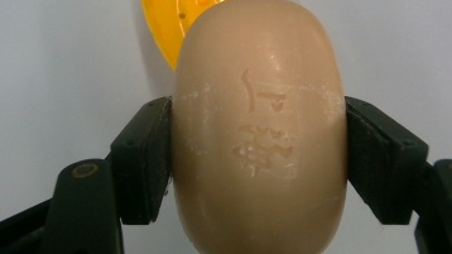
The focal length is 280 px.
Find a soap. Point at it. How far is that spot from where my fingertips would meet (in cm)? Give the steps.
Where the fingertips would meet: at (254, 118), depth ≈ 11.2 cm
Soap: at (258, 129), depth ≈ 7.4 cm
Ahead = object depth − fingertip depth = 7.4 − 11.2 = -3.8 cm
Right of the fingertips ≈ -0.2 cm
Down from the fingertips ≈ 0.1 cm
Distance = √(ahead² + right² + down²) = √((-3.8)² + (-0.2)² + 0.1²) = 3.8 cm
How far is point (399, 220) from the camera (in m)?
0.071
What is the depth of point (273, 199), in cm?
7.3
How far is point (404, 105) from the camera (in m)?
0.204
